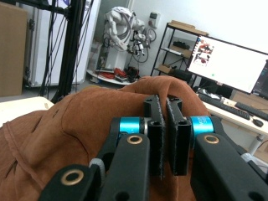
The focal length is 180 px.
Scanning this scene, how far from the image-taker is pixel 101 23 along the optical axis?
311.9 cm

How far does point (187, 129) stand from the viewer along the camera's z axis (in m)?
0.079

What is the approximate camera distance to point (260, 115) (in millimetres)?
1512

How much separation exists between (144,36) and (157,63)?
569 millimetres

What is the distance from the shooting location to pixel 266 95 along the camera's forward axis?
4.959 feet

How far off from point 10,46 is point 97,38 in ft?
5.408

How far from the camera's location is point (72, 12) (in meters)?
1.333

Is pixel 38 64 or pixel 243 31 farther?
pixel 243 31

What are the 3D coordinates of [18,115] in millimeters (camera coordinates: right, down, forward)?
(-408, 52, 663)

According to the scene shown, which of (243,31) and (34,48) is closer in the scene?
(34,48)

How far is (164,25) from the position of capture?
3.270 m

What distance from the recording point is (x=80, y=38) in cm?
142.6

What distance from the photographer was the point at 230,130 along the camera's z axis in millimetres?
1748

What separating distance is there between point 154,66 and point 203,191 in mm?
3245

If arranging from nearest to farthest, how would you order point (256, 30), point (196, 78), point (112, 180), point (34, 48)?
1. point (112, 180)
2. point (34, 48)
3. point (256, 30)
4. point (196, 78)

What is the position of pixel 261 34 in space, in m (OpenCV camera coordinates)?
(1.853, -0.967, 2.531)

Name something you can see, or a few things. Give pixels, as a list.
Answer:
- hat (61, 126)

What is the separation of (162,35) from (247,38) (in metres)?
1.386
